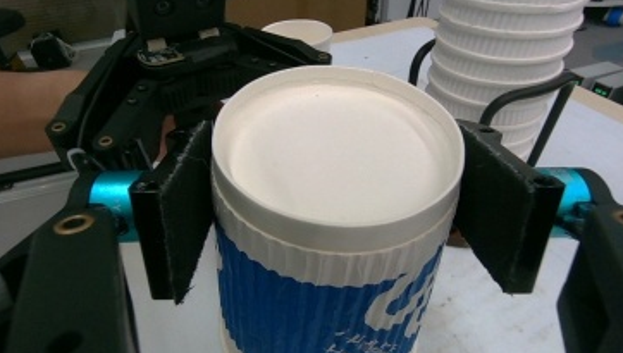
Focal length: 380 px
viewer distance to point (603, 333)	65 mm
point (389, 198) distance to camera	81 mm
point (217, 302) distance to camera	258 mm
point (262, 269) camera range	82 mm
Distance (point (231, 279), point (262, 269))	17 mm
